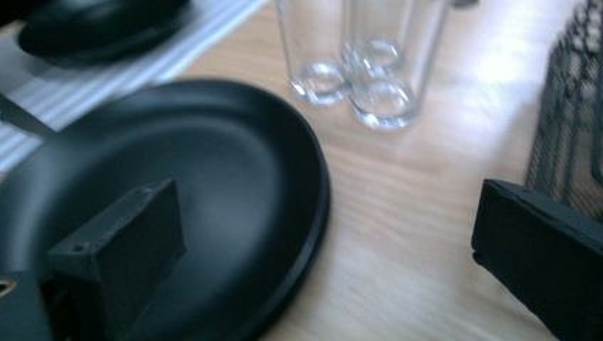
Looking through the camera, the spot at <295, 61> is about 0.243 m away.
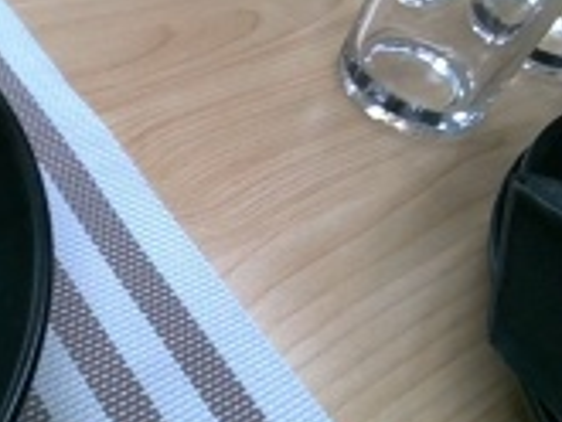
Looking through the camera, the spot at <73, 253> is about 0.191 m away.
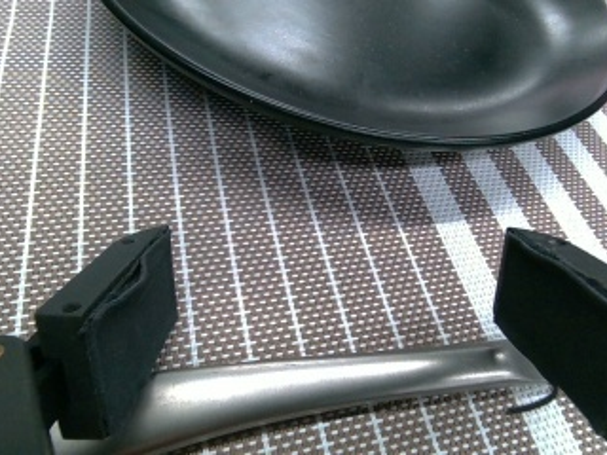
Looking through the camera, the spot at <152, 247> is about 0.079 m away.
